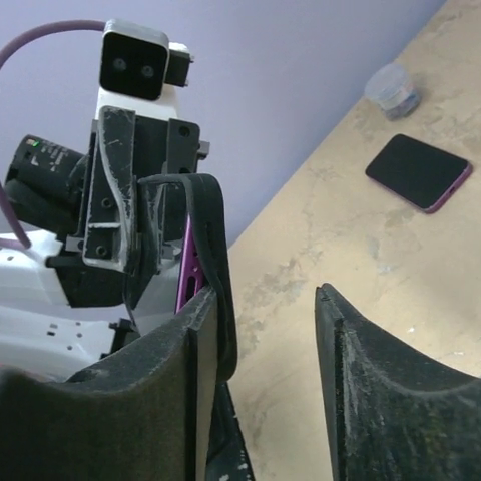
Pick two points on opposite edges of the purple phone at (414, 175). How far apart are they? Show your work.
Physical span ≈ 7.1 cm
Endpoints: (401, 197), (433, 147)
Span in the image = √((433 - 401)² + (197 - 147)²) = 59 px
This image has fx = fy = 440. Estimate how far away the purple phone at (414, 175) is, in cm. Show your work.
Depth = focal length · physical span / span in the image = 440 · 7.1 / 59 = 52.9 cm
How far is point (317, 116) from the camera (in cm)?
74.4
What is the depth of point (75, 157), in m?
0.347
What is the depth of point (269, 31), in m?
0.668
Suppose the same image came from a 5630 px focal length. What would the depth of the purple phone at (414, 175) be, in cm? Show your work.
Depth = focal length · physical span / span in the image = 5630 · 7.1 / 59 = 677.5 cm
